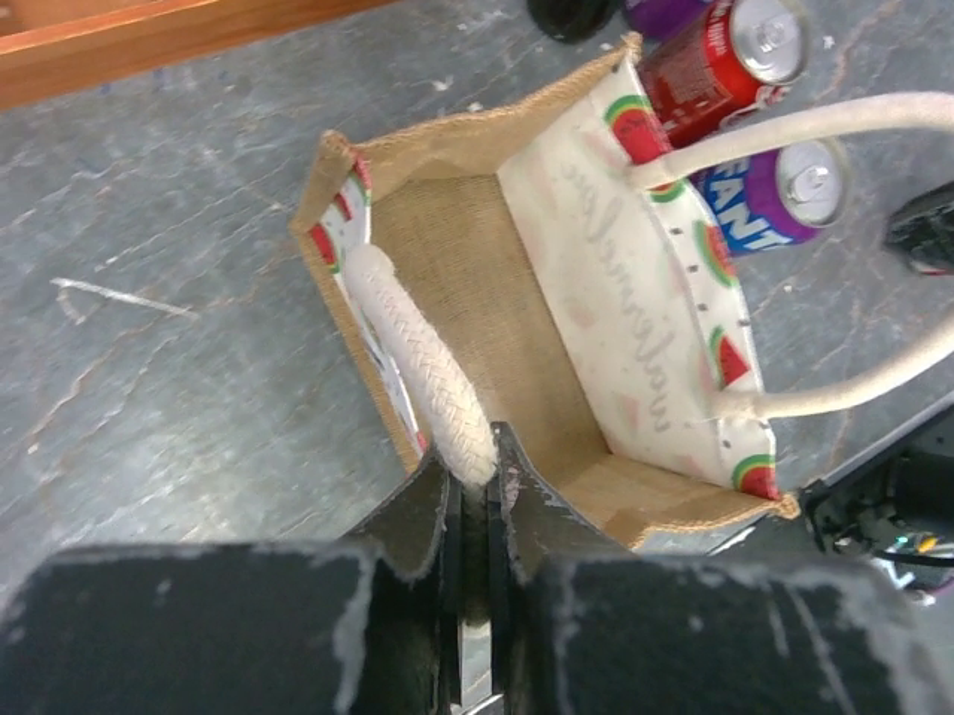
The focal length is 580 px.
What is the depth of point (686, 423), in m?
0.29
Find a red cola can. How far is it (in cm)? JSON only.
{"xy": [731, 66], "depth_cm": 29.9}
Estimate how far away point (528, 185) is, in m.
0.34
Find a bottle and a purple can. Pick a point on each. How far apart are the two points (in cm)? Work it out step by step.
Bottle: at (571, 21), depth ~ 36.7 cm
Purple can: at (772, 200), depth ~ 30.8 cm
Gap in the image plane ~ 16.3 cm
Depth gap = 36.7 - 30.8 = 5.9 cm
Straight-line distance = sqrt(gap in the image plane**2 + depth gap**2) = sqrt(16.3**2 + 5.9**2) = 17.3 cm
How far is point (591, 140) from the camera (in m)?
0.27
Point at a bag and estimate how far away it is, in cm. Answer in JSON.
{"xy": [501, 364], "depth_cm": 36.8}
